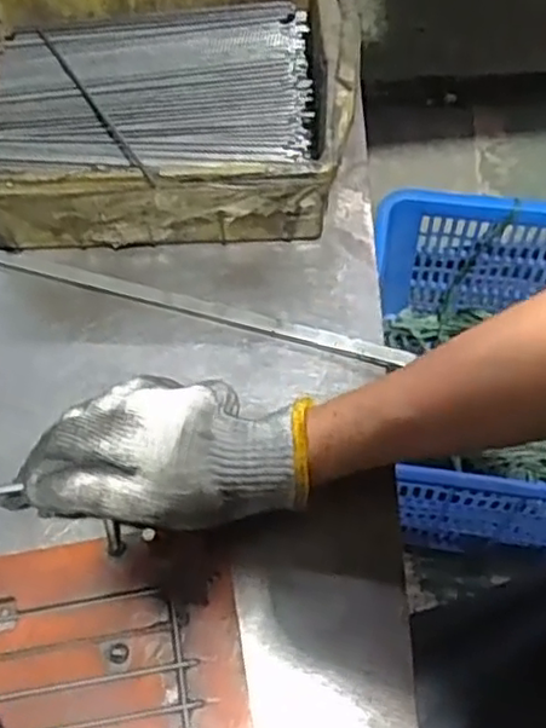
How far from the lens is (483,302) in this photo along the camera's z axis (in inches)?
47.50

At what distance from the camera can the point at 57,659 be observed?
388mm

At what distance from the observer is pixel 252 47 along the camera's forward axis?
1.698 ft

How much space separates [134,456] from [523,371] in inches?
7.69

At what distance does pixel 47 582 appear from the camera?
1.334 ft

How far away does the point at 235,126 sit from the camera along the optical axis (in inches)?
19.26

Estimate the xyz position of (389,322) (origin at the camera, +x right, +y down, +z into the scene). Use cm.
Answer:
(19.0, -6.7, 126.1)

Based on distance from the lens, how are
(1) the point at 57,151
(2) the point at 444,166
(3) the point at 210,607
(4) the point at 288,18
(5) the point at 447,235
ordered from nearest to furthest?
(3) the point at 210,607, (1) the point at 57,151, (4) the point at 288,18, (5) the point at 447,235, (2) the point at 444,166

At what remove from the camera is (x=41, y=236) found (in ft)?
1.66

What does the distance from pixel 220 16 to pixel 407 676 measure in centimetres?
43.7

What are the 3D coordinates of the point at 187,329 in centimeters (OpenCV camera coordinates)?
(-5.5, -2.1, 48.8)

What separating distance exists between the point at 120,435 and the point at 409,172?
1.16 metres

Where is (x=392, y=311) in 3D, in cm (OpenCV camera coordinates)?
(19.4, -8.4, 125.5)

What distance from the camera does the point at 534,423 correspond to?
38.9 centimetres

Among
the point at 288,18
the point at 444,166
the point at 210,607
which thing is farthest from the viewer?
the point at 444,166

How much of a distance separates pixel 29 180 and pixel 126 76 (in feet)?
0.36

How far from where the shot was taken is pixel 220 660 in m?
0.39

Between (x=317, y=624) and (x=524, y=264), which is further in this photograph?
(x=524, y=264)

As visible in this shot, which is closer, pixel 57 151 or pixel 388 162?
pixel 57 151

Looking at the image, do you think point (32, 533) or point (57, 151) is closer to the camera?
point (32, 533)

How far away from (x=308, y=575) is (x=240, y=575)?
0.04 m

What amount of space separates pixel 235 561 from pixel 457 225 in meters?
0.77

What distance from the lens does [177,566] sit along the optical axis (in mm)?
413
